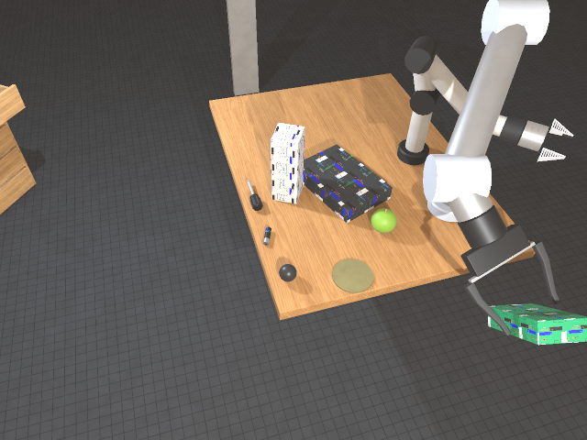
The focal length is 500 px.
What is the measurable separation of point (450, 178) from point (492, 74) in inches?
8.44

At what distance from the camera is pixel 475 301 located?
2.858ft

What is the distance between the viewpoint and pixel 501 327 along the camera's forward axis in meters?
0.879

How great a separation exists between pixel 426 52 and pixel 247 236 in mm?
1138

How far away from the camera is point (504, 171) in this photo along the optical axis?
7.951ft

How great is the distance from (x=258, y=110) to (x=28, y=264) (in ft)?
3.720

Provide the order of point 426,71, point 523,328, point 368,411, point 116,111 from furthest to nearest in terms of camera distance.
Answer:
point 116,111 → point 368,411 → point 426,71 → point 523,328

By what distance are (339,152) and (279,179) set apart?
22.9 cm

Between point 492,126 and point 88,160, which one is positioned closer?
point 492,126

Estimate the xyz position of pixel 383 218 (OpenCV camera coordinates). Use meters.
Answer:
(0.219, -0.003, 1.221)

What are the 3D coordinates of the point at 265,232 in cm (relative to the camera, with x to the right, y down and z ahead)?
(-6.9, 3.0, 124.0)

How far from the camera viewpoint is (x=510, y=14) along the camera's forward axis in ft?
2.973

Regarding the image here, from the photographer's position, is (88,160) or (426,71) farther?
(88,160)

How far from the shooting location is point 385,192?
131.2 centimetres

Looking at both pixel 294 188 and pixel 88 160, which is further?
pixel 88 160

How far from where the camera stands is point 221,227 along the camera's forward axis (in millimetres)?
2144

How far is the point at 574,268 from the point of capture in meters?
2.020

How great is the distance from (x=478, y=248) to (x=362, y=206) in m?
0.445

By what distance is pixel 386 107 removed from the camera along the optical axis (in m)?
1.643

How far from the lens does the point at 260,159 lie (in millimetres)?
1453

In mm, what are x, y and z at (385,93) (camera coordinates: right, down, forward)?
(311, -425, 1699)

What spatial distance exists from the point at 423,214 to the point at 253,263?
883mm

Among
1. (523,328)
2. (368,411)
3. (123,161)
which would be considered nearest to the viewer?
(523,328)
